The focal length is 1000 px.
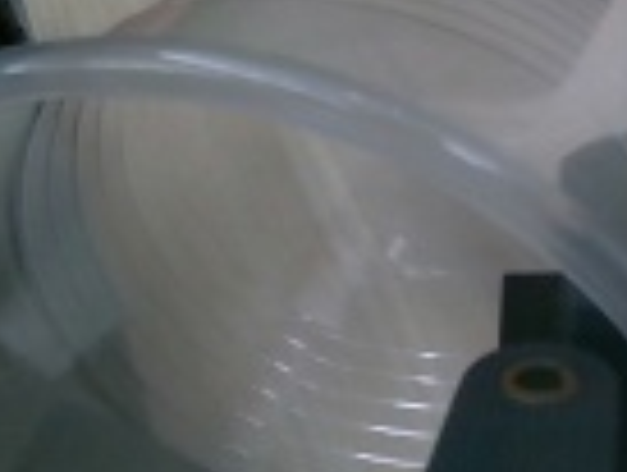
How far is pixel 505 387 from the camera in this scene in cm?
7.0

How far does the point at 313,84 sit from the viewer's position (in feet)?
0.25

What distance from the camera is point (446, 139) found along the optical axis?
0.247 feet

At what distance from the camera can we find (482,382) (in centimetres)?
7.0

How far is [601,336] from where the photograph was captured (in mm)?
78

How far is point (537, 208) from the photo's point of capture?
0.07 m

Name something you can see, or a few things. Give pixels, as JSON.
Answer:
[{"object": "cup", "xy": [276, 300]}]
